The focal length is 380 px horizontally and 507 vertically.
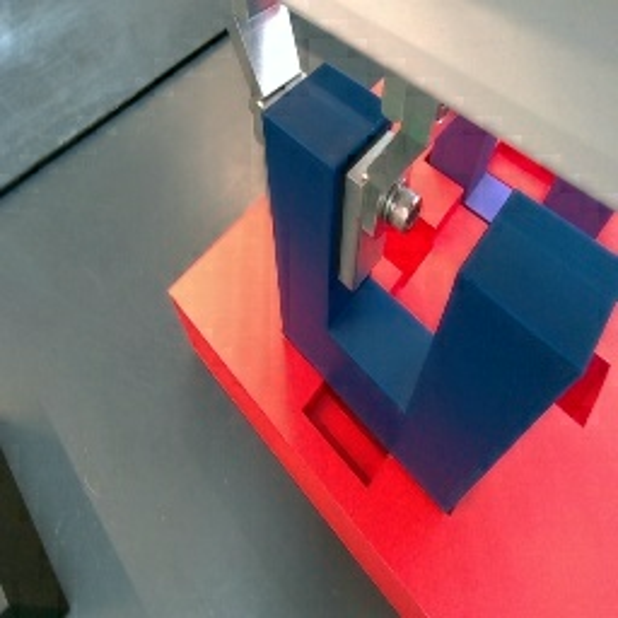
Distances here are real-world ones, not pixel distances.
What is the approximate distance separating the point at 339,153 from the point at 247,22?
0.045 m

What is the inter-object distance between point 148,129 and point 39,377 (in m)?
0.197

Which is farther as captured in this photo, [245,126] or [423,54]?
[245,126]

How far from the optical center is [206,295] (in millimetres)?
214

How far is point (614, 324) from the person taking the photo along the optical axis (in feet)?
0.645

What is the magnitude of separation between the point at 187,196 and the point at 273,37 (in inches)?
8.41

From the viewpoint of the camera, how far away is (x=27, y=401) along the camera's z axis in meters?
0.249

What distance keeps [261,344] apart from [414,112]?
0.123 metres

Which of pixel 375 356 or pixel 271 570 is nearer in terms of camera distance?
pixel 375 356

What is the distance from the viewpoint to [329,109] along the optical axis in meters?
0.122

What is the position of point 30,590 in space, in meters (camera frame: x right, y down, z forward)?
(-0.129, 0.100, 0.177)

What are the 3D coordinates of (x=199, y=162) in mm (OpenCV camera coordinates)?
(-92, -98, 337)

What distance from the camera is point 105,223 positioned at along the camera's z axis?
31.1cm

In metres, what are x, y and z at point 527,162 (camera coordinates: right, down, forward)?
(0.156, -0.076, 0.258)

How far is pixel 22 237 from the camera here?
0.309 metres

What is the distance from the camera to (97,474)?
0.227m

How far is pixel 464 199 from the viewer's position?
24.6cm

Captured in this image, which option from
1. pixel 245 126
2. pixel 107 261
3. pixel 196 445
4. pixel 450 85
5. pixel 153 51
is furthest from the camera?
pixel 153 51

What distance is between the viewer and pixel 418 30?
0.070 meters

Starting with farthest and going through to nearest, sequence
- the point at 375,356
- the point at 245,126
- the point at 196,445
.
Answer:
the point at 245,126
the point at 196,445
the point at 375,356

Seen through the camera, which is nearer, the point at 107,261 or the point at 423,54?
the point at 423,54

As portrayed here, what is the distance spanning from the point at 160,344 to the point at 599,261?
244mm
